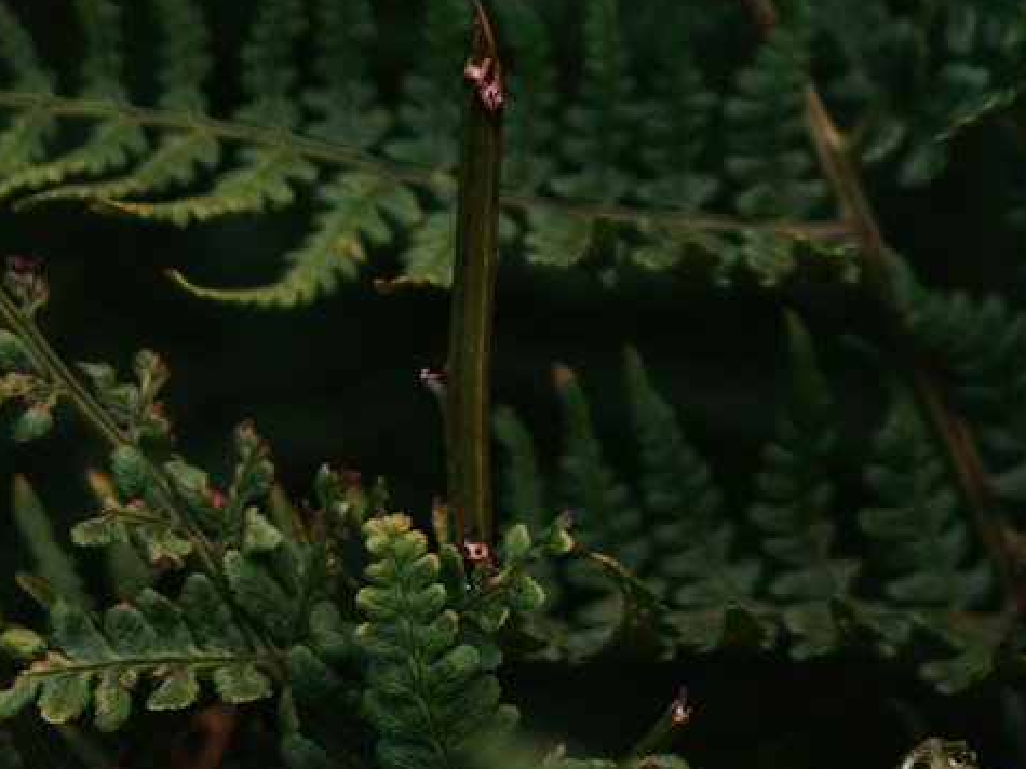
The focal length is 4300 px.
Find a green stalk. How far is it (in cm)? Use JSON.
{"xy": [474, 294], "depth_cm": 48.6}
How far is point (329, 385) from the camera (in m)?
0.729
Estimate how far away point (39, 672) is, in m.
0.487
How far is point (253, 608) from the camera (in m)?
0.506
